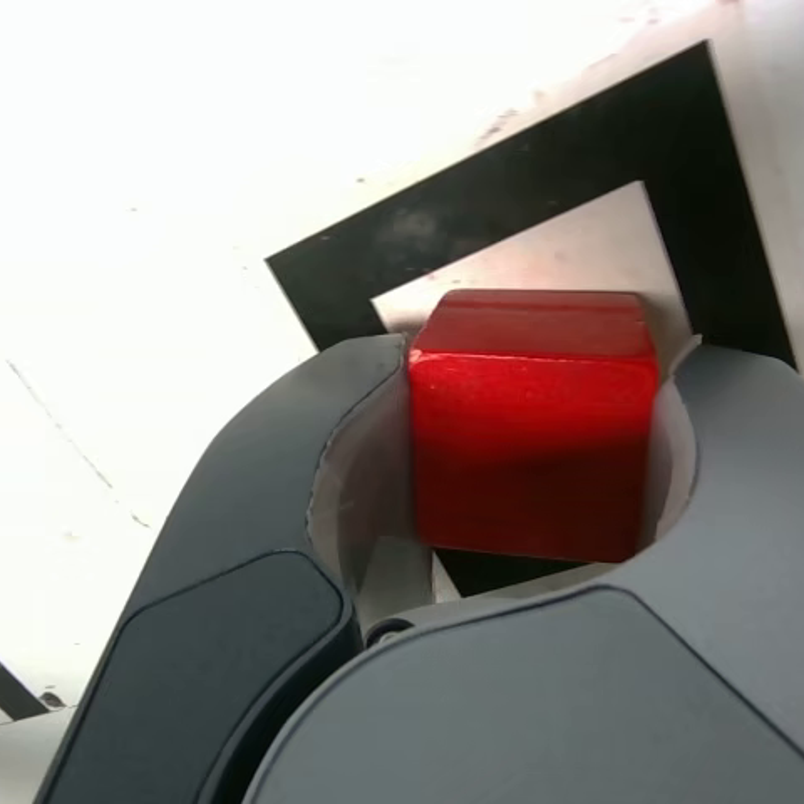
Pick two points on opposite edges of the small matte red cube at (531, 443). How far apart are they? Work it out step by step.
Real span ≈ 5.3 cm
Edges: (529, 556), (534, 293)
Apparent span = √((534 - 529)² + (556 - 293)²) = 263 px
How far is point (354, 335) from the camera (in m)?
0.15
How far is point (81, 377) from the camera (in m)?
0.17
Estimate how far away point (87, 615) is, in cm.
21.2
